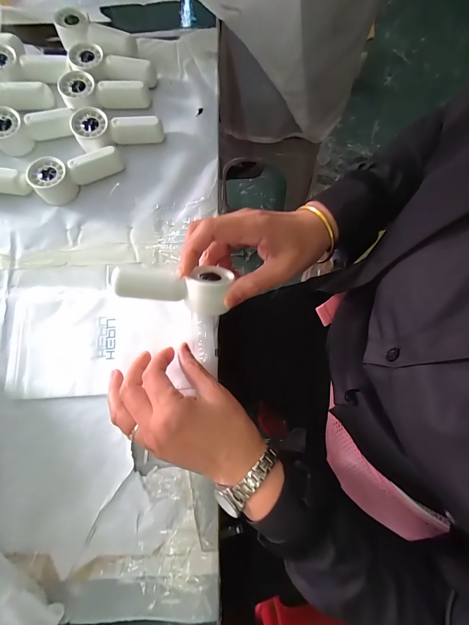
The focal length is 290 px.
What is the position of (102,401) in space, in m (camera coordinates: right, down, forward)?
(-0.148, 0.099, 0.327)

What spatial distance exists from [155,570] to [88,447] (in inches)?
5.48

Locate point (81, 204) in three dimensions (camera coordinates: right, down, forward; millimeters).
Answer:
(-197, -139, 377)

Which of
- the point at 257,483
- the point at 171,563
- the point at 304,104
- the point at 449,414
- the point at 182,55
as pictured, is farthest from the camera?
the point at 304,104

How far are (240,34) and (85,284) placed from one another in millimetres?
484

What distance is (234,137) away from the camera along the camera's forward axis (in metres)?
0.71

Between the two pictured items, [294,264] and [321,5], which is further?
[321,5]

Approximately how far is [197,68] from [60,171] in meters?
0.25

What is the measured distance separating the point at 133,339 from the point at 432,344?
28.7cm

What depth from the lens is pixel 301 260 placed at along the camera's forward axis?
26.9 centimetres

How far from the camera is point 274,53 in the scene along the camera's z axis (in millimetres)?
504

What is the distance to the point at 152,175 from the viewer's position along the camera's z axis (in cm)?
39.3

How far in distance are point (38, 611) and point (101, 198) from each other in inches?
17.13

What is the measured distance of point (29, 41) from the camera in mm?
436

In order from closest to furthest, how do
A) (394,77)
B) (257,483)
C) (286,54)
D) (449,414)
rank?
(449,414)
(257,483)
(286,54)
(394,77)

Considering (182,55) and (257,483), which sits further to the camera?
(182,55)

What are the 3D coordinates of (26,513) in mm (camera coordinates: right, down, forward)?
(-214, 207, 301)

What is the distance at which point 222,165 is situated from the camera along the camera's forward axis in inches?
34.22

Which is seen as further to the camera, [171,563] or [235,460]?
[171,563]

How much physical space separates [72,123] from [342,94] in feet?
1.65

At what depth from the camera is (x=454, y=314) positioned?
0.18 m

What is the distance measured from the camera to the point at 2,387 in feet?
1.08

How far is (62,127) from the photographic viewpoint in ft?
1.25
